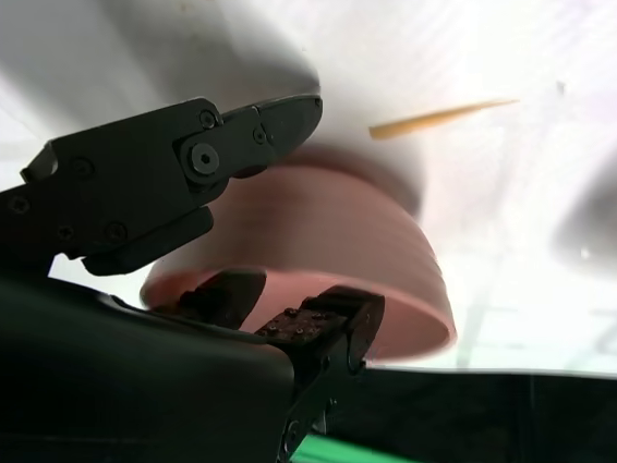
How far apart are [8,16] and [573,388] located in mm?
828

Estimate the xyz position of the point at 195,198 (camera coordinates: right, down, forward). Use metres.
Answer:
(-0.023, -0.007, 0.087)

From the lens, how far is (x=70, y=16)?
0.410 feet

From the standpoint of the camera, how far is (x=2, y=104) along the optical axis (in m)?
0.160

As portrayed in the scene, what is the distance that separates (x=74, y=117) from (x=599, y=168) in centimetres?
20.0

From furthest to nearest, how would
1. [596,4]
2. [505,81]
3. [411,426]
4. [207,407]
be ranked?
[411,426]
[505,81]
[596,4]
[207,407]

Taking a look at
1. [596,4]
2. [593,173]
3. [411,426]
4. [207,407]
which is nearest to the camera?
[207,407]

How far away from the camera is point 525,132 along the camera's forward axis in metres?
0.151

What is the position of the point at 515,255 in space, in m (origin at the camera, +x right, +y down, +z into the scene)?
(0.108, 0.013, 0.225)

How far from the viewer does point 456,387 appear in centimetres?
76.2

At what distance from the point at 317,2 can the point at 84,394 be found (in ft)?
0.351

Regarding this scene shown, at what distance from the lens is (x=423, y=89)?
5.45 inches

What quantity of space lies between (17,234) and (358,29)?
10.0cm

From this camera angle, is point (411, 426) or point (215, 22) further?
point (411, 426)

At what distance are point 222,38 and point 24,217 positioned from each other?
0.084 m

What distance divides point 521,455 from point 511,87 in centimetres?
75.1

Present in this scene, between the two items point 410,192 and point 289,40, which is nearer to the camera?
point 289,40

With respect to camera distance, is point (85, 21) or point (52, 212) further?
point (85, 21)

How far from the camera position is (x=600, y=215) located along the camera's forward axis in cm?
18.9

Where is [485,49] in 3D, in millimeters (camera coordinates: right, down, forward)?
(50, -52, 124)

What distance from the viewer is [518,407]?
71.8 cm

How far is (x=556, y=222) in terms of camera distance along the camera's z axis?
0.197 metres

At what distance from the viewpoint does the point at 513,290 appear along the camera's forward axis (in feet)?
0.859
